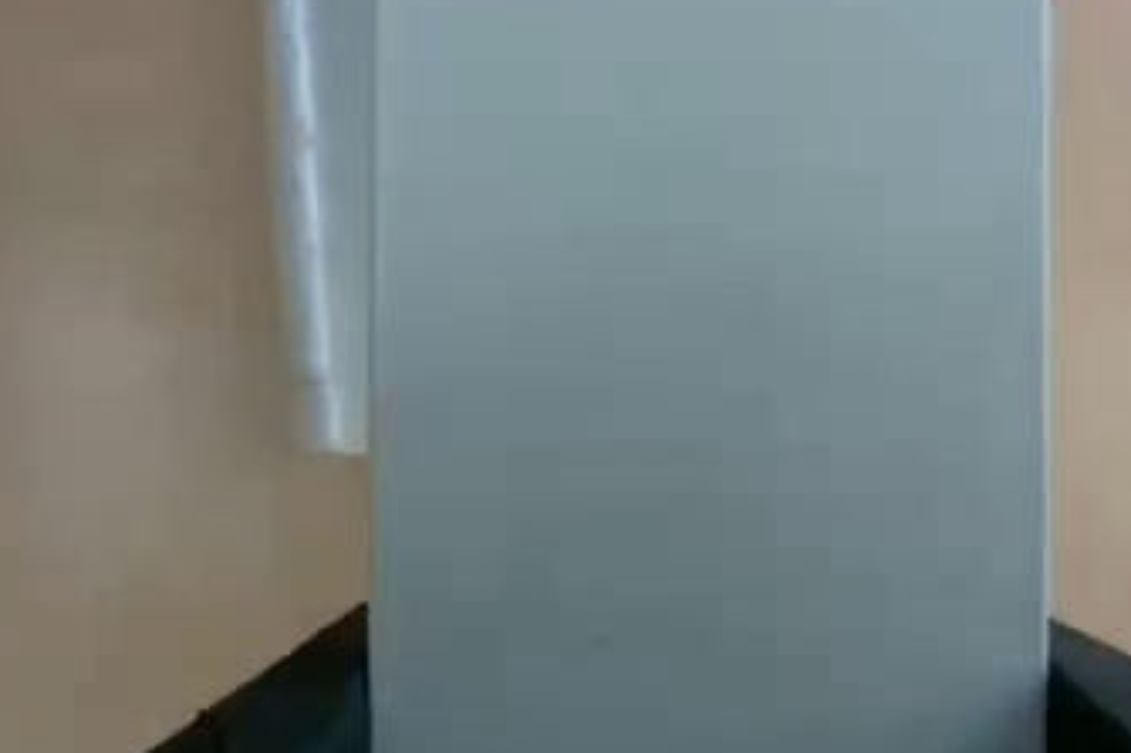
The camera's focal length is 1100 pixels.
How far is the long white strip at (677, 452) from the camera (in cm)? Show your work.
True size ≈ 4.7 cm
Edges: (376, 452), (1041, 452)
Size in the image = 1041 − 376 = 665 px
Distance = focal length × true size ÷ size in the image = 1100 × 4.7 ÷ 665 = 7.8 cm
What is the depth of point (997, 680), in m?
0.076
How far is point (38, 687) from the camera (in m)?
0.158
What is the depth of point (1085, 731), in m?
0.077
